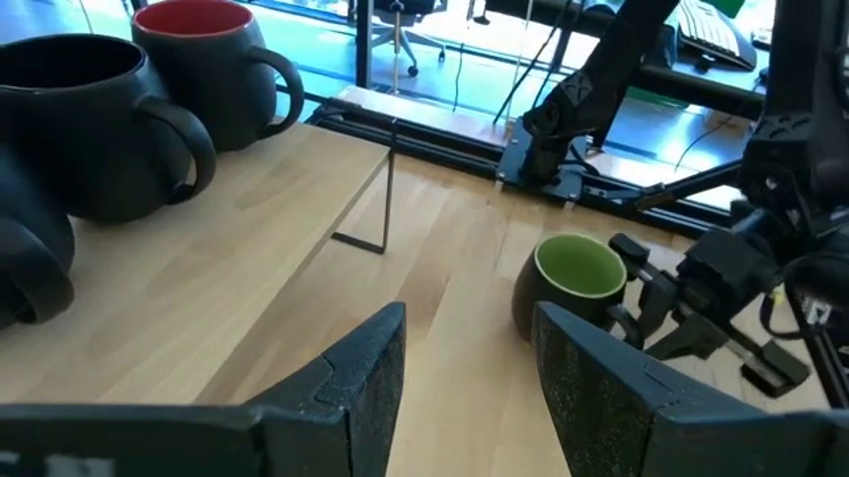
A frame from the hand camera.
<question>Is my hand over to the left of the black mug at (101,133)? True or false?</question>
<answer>false</answer>
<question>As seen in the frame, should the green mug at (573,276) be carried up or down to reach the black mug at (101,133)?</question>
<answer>up</answer>
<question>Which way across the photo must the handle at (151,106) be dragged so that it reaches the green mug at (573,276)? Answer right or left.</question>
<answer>right</answer>
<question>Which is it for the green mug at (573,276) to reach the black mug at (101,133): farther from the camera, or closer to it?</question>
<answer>closer</answer>
